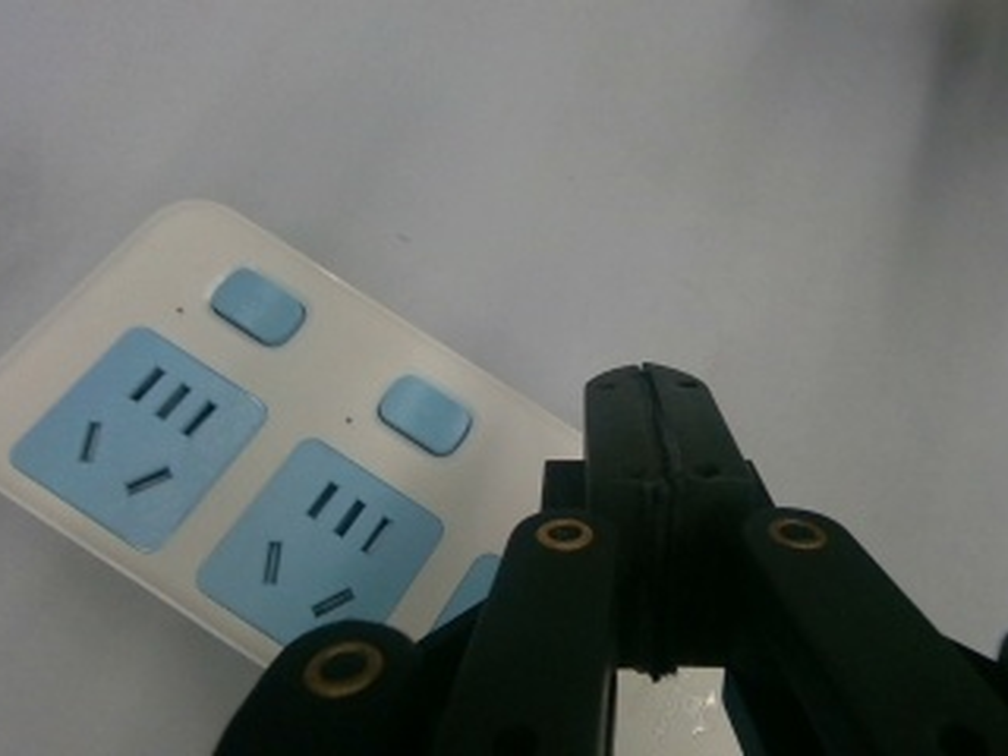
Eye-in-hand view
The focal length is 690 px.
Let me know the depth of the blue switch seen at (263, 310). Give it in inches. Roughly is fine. 6in
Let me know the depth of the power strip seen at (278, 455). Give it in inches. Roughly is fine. 5in
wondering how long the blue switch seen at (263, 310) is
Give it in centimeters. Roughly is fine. 2cm
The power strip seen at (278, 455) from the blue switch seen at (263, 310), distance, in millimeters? 31mm
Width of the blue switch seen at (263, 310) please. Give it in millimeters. 12mm
